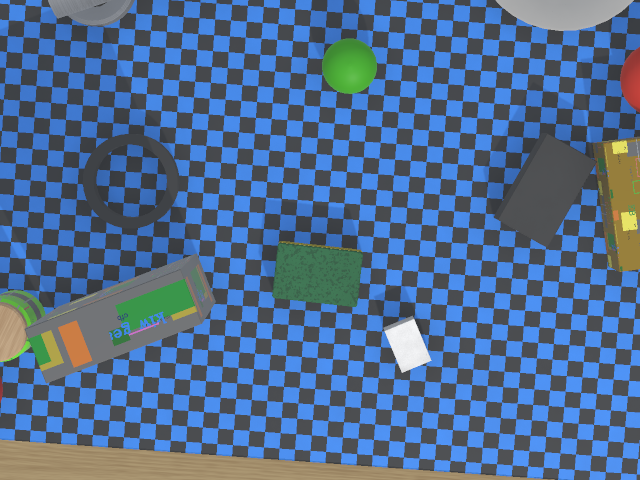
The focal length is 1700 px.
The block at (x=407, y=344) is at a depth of 1.76 m.
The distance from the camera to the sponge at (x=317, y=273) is 1.75 m.
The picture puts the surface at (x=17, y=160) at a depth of 1.78 m.
